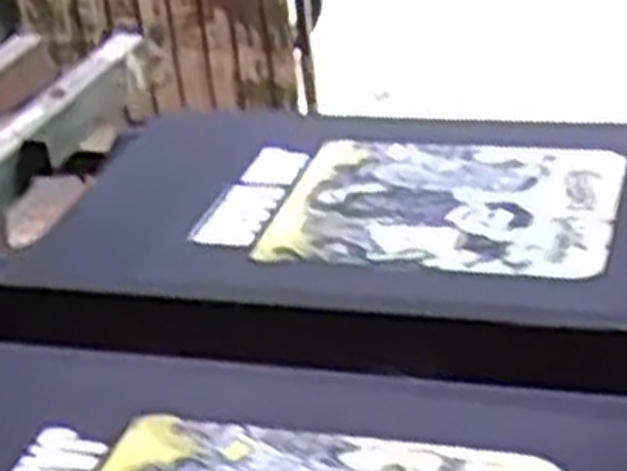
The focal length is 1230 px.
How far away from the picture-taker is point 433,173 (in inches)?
49.00

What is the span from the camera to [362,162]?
50.34 inches

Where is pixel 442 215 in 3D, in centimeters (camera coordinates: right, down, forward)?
(12.1, -1.9, 114.9)

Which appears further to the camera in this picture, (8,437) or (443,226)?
(443,226)

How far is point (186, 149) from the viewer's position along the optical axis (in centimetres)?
139.6

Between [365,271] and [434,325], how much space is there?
78 mm

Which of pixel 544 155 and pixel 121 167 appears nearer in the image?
pixel 544 155

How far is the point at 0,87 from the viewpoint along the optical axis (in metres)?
1.476

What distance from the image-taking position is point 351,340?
1.118 metres

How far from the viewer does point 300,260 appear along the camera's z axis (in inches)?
43.77

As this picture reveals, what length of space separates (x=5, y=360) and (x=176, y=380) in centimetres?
14.1

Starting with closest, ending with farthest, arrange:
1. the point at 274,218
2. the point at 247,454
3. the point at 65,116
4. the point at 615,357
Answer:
the point at 247,454
the point at 615,357
the point at 274,218
the point at 65,116

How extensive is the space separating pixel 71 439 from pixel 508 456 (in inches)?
12.44

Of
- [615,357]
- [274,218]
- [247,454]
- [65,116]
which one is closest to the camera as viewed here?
[247,454]

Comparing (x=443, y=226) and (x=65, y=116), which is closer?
(x=443, y=226)

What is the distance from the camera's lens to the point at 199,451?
2.877 feet

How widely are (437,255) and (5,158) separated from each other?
46.5cm

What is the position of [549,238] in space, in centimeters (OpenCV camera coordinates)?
(21.3, 0.3, 110.3)

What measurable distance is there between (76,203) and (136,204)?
0.221 ft

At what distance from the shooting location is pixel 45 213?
1.363 m

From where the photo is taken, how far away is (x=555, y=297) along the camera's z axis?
103.5cm

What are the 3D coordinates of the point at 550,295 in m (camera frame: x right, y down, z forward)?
(0.201, 0.051, 1.037)
